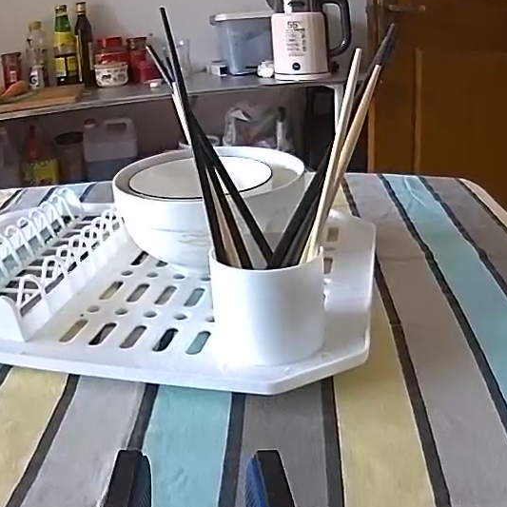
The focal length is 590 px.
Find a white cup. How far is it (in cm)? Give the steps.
Position in the image: (268, 313)
Edges: (213, 311), (324, 310)
Size in the image = sqrt((324 - 213)**2 + (311 - 310)**2) = 111 px
Actual size ~ 6.5 cm
Distance from the camera = focal length * actual size / size in the image = 590 * 6.5 / 111 = 34.5 cm
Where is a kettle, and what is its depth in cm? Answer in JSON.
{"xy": [300, 25], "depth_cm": 130.5}
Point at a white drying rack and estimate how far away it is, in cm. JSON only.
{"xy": [114, 304], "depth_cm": 43.7}
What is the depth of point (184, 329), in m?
0.396
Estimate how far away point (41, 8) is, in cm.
158.2
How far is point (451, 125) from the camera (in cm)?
156.3
